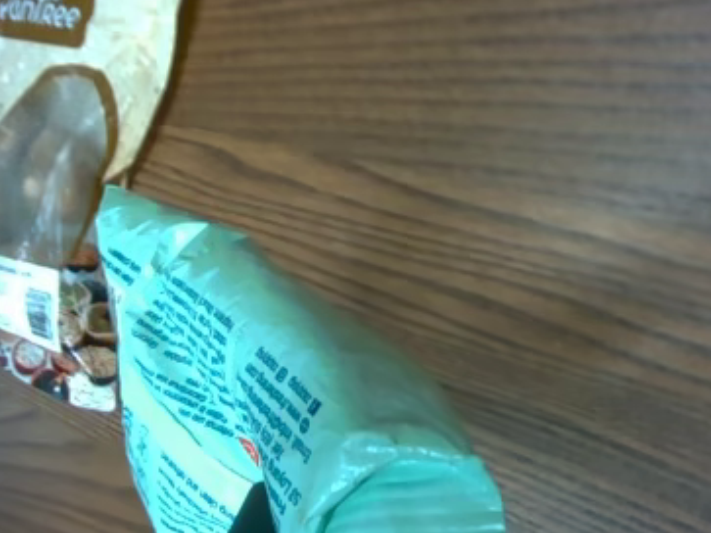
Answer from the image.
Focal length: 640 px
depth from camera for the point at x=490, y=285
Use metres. I'd estimate 0.225 meters.
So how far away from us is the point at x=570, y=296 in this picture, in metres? That's 0.213 meters.
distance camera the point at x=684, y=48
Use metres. Its depth is about 0.197 meters.
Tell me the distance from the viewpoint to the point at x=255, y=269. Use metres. Estimated at 0.111 meters.
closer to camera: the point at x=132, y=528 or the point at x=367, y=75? The point at x=367, y=75 is closer.
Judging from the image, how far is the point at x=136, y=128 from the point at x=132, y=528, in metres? It comes to 0.194 meters.
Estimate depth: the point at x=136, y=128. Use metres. I'd say 0.284 meters.
